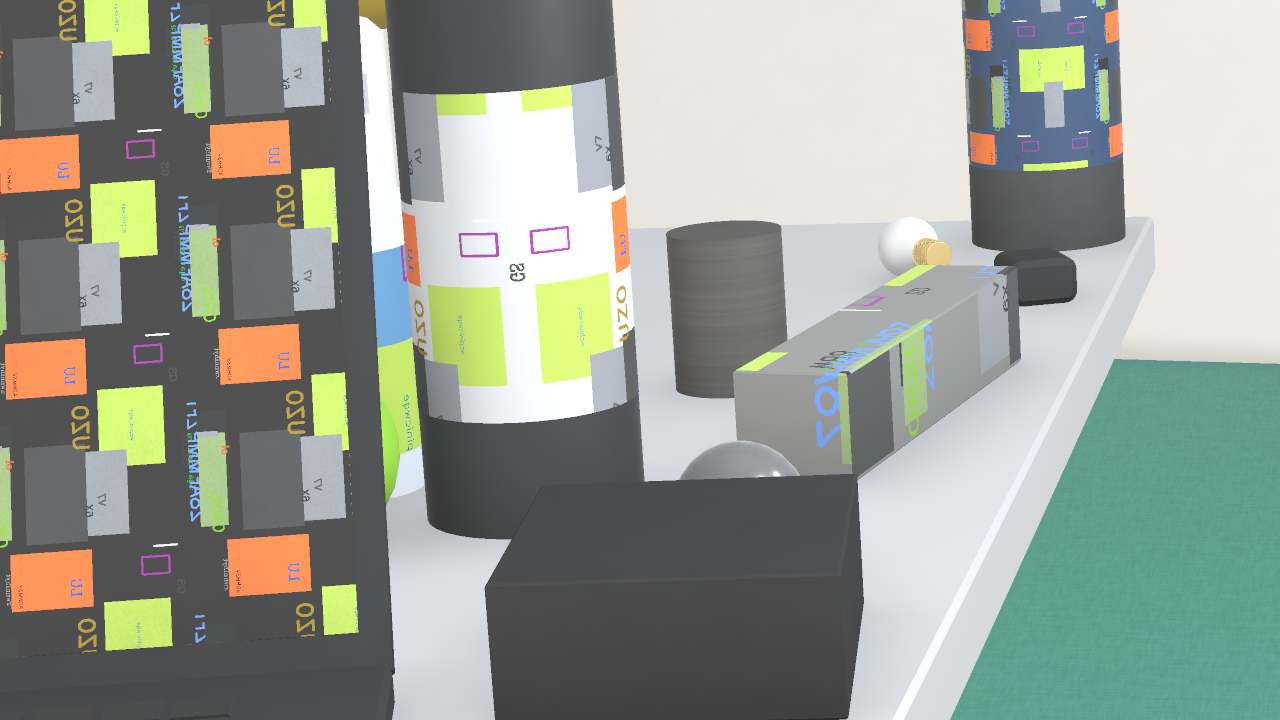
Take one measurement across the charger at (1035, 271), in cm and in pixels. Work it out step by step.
Actual span ~ 2.5 cm
Edges: (1033, 249), (1038, 304)
Span in pixels = sqrt((1038 - 1033)**2 + (304 - 249)**2) = 55 px
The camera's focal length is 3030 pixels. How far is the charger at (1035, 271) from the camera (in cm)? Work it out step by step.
Depth = focal length * actual span / span in pixels = 3030 * 2.5 / 55 = 137.7 cm
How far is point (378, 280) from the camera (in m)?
1.066
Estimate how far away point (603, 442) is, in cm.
101.7
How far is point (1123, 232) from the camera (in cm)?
149.7
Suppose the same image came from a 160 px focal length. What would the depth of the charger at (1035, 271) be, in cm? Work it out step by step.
Depth = focal length * actual span / span in pixels = 160 * 2.5 / 55 = 7.3 cm
